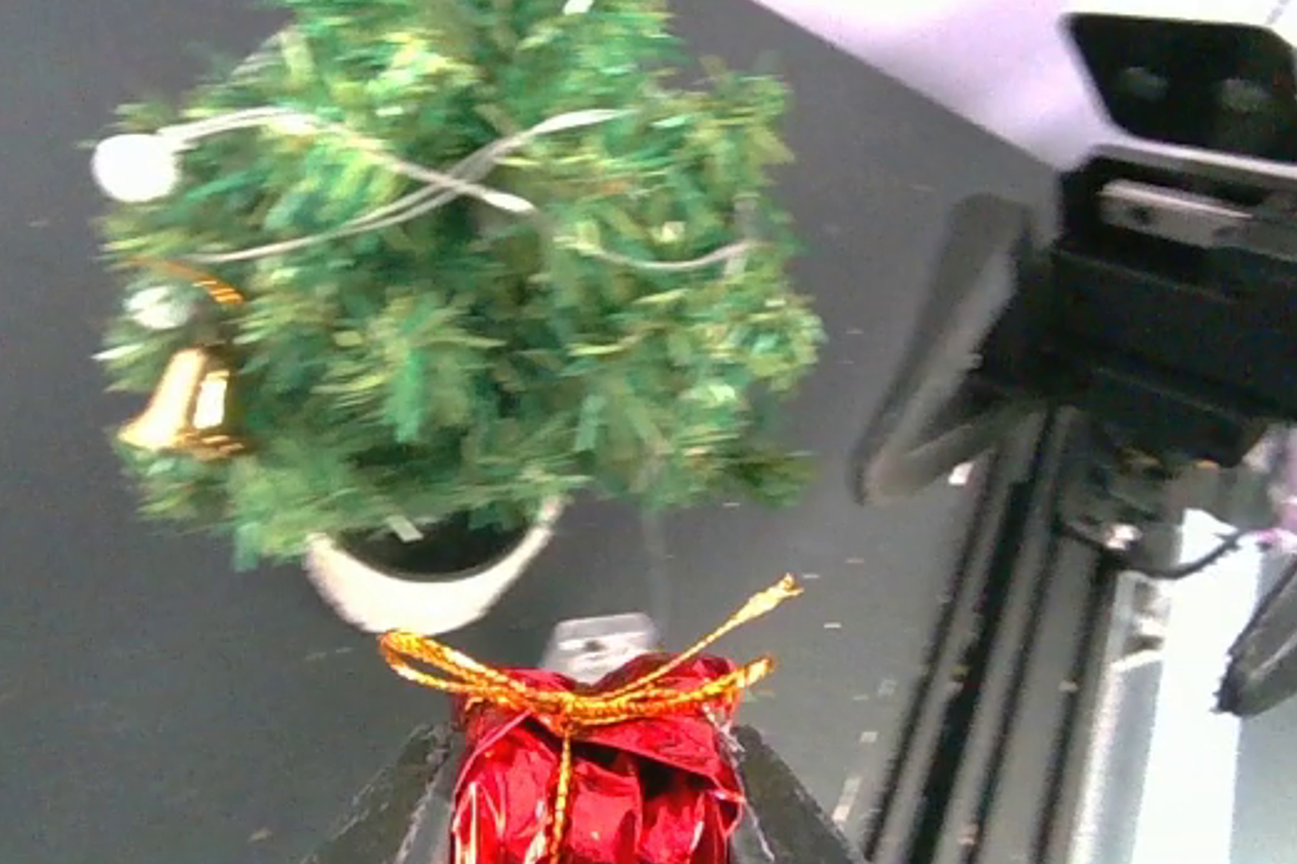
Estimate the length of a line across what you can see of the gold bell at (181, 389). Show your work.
Actual size: about 2.8 cm
Opposite edges: (181, 349), (181, 451)
Size in pixels = 451 - 349 = 102 px
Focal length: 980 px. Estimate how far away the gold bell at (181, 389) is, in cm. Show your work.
Distance = focal length * actual size / size in pixels = 980 * 2.8 / 102 = 26.9 cm
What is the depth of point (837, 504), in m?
0.512
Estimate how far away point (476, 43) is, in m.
0.236
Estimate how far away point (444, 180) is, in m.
0.197
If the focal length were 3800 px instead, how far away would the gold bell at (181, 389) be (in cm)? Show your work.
Distance = focal length * actual size / size in pixels = 3800 * 2.8 / 102 = 104.3 cm
